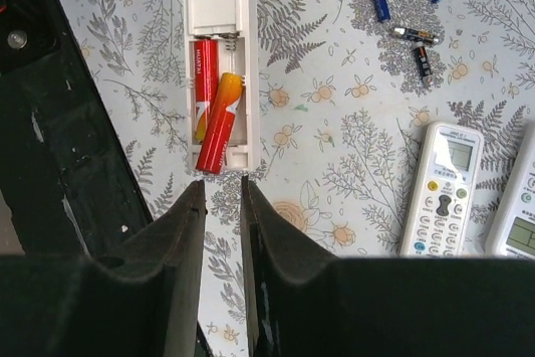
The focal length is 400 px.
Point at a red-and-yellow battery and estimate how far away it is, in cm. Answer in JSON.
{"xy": [231, 85], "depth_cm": 16.4}
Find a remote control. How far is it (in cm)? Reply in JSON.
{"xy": [452, 149], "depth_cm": 34.2}
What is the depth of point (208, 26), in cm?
16.6
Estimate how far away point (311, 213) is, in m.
0.361
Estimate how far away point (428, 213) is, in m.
0.335
